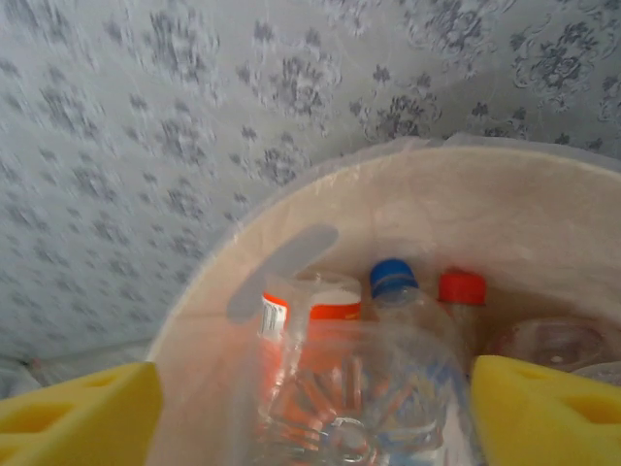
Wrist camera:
**Question:** Find which of point (x=577, y=107) and the orange label at (x=335, y=313) lies farther from the camera. Answer in JSON.
**Answer:** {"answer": "point (x=577, y=107)"}

**Question:** what is distance of the bin at (x=514, y=218) to the camera
Measure in cm. Answer in JSON.
**Answer:** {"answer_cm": 20.9}

**Question:** Guess how far point (x=196, y=100) is from the lens. Measure in cm. Answer in JSON.
**Answer:** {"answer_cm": 28.9}

**Question:** For this image, determine the depth of point (x=562, y=54). Measure in cm. Answer in JSON.
**Answer:** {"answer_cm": 25.6}

**Question:** What distance separates point (x=599, y=391) from the camera, in cm? Answer in JSON.
**Answer:** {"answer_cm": 7.0}

**Question:** Which is at less depth: point (x=32, y=70) or point (x=607, y=211)? Answer in JSON.
**Answer:** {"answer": "point (x=607, y=211)"}

